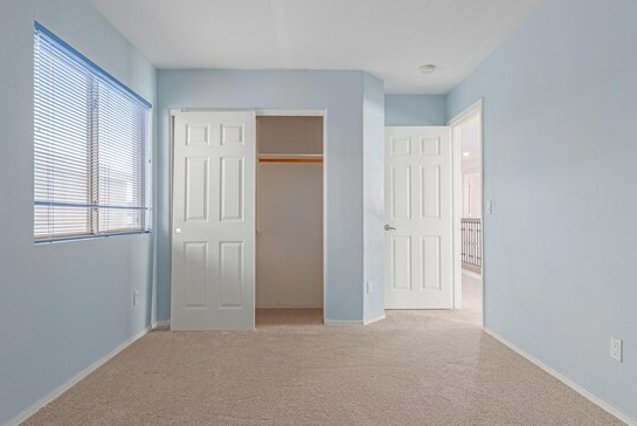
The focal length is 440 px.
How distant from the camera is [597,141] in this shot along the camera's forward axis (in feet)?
7.94

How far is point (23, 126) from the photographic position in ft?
7.14

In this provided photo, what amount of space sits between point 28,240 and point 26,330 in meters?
0.45

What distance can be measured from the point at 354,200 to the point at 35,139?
263 cm

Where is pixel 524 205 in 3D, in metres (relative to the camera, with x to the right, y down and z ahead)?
(1.51, -0.06, 3.26)

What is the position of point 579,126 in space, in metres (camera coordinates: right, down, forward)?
(1.51, -0.50, 2.58)

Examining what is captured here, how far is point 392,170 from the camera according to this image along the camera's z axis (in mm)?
4832

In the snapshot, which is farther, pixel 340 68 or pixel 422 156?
pixel 422 156

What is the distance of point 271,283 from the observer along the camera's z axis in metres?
4.95

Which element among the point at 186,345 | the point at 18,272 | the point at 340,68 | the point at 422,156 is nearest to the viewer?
the point at 18,272

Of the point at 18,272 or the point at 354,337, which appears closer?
the point at 18,272

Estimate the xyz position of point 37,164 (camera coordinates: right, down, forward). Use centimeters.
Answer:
(-150, -26, 234)

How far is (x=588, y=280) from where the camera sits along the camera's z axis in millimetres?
2508

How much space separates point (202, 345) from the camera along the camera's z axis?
137 inches

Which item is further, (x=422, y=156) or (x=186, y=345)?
(x=422, y=156)

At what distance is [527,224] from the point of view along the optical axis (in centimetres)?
321

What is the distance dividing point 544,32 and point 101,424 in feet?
11.3

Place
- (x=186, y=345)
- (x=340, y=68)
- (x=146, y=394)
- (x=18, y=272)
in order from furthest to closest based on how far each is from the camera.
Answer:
(x=340, y=68) > (x=186, y=345) > (x=146, y=394) > (x=18, y=272)

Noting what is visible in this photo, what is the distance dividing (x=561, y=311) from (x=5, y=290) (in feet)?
10.0

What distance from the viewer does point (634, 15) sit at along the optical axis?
214 centimetres

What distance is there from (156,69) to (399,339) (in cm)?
325

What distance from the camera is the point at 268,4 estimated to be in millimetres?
2838

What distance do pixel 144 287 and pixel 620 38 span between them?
3744mm
